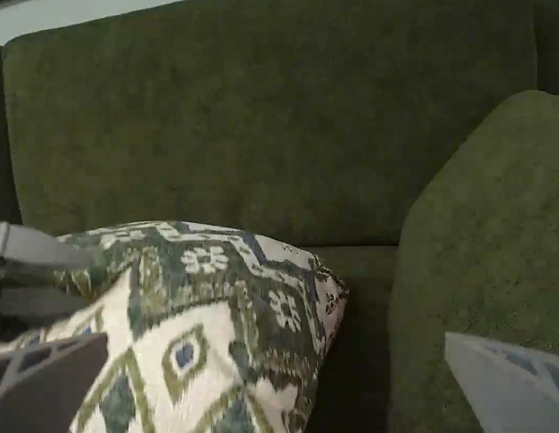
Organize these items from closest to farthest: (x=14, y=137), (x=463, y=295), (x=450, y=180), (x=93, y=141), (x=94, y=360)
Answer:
(x=94, y=360) < (x=463, y=295) < (x=450, y=180) < (x=93, y=141) < (x=14, y=137)

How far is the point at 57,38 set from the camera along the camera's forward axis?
0.960 m

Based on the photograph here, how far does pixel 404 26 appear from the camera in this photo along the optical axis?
2.398 ft

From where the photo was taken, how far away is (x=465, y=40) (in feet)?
2.338

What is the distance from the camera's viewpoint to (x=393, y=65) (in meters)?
0.739

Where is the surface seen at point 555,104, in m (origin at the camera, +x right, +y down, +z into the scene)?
(0.322, -0.130, 0.564)

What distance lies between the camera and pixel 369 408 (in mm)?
509

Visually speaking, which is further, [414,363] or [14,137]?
[14,137]

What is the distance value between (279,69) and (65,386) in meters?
0.753

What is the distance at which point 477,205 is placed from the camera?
0.484m

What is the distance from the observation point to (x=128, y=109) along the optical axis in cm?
89.3

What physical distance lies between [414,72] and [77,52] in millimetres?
624

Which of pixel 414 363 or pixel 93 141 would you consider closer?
pixel 414 363

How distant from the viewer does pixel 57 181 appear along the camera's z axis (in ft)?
3.194

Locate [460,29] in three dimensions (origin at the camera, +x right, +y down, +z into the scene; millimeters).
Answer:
(264, -272, 713)

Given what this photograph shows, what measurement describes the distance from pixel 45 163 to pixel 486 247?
2.827 ft

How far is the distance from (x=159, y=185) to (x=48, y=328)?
505mm
